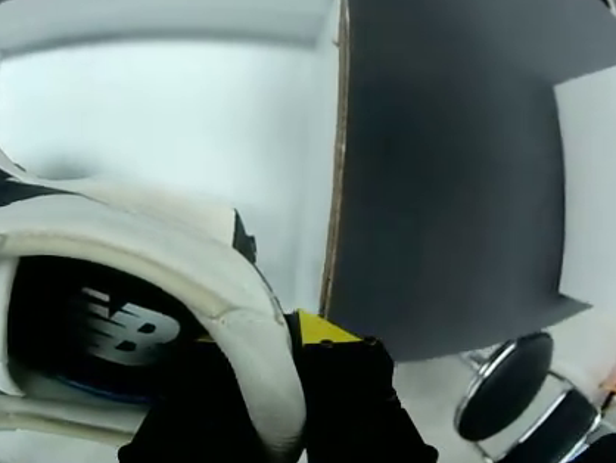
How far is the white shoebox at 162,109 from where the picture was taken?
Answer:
9.2 in
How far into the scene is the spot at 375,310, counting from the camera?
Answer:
11.7 in
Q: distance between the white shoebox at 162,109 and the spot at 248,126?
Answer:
3.1 in
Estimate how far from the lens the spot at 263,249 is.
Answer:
10.6 in
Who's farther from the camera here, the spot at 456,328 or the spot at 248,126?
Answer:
The spot at 456,328
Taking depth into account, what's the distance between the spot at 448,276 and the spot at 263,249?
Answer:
7.7 in
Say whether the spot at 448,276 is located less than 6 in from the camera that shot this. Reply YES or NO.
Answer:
NO
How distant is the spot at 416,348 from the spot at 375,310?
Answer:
3.1 in
